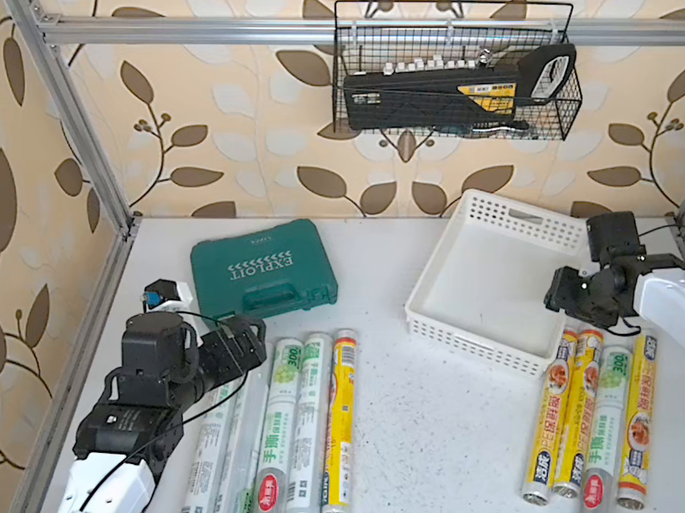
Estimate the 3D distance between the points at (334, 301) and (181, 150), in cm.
41.4
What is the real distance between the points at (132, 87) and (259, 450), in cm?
65.7
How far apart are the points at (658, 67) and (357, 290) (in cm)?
63.6
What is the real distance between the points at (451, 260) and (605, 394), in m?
0.377
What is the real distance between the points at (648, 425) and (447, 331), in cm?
33.6
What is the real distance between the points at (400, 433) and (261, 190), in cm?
57.0
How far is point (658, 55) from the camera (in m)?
0.980
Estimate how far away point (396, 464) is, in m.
0.905
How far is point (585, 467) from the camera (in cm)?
86.5
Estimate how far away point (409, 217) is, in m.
1.261
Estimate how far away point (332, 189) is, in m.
1.207
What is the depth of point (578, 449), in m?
0.882
